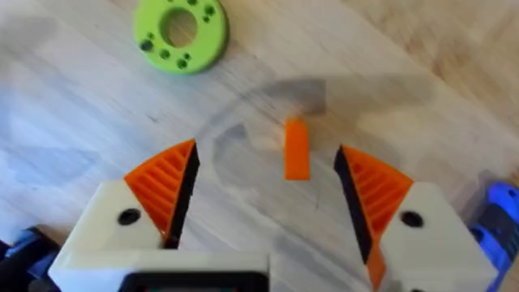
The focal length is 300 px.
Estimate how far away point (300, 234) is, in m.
0.336
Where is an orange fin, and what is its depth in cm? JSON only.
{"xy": [296, 149], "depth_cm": 24.5}
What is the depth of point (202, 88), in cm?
31.1
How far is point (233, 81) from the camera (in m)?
0.308
